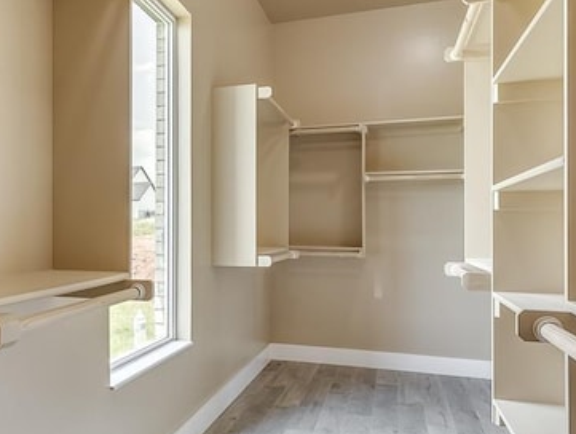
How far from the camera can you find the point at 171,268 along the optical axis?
2469mm

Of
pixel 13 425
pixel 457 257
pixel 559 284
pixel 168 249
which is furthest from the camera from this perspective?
pixel 457 257

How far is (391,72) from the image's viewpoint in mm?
4164

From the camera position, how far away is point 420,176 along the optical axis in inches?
151

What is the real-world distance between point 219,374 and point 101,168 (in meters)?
1.94

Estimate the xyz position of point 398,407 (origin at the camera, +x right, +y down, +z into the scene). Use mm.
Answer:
(629, 1134, 3322)

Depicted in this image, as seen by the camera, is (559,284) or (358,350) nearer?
(559,284)

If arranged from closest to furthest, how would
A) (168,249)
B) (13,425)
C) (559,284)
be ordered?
1. (13,425)
2. (559,284)
3. (168,249)

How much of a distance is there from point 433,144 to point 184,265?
2.34 metres

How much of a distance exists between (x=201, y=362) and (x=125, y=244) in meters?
1.54

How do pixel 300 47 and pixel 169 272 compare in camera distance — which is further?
pixel 300 47

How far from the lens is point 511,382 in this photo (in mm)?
2236

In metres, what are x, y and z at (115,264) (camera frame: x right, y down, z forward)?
(-0.45, 0.12, 1.32)

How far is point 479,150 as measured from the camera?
269cm

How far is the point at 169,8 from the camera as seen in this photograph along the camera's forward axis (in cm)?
238

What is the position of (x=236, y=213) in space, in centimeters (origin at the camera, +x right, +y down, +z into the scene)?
(-29, -2, 282)

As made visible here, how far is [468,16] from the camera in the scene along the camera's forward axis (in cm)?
254

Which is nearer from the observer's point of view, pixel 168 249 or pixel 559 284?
pixel 559 284

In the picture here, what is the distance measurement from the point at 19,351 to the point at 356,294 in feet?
10.5

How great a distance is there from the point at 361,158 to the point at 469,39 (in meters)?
1.56

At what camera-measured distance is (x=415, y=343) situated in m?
4.18

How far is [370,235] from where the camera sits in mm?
4202

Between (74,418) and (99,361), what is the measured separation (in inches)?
8.2
